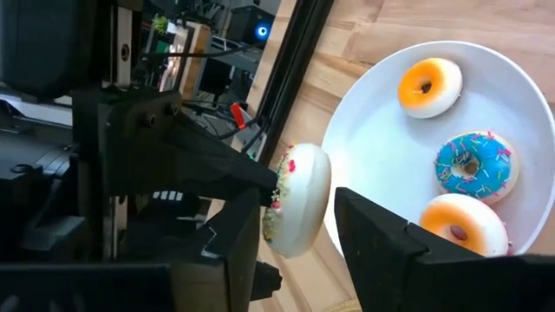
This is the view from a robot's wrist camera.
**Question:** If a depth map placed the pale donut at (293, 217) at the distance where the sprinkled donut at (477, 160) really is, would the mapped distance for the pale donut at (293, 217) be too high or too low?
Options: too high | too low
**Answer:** too high

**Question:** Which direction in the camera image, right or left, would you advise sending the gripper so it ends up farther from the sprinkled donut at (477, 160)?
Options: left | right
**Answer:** left

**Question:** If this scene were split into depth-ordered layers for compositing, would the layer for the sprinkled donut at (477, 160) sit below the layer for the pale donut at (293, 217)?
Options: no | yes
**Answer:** yes

